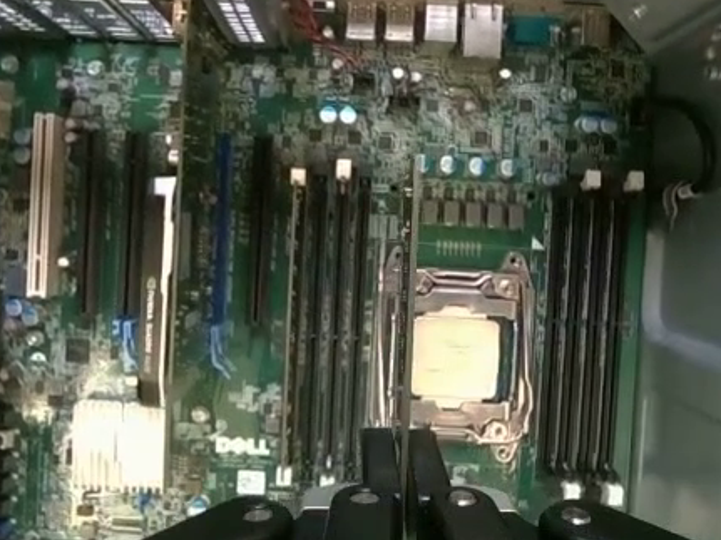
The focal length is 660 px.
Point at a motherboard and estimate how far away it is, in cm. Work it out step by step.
Position in the image: (258, 256)
Edges: (6, 320), (641, 253)
Size in the image = √((641 − 6)² + (320 − 253)²) = 639 px
Real size ≈ 30.6 cm
Depth = focal length × real size ÷ size in the image = 660 × 30.6 ÷ 639 = 31.6 cm
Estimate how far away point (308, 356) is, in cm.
31.7
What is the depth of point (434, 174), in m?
0.32
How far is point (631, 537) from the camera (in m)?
0.10
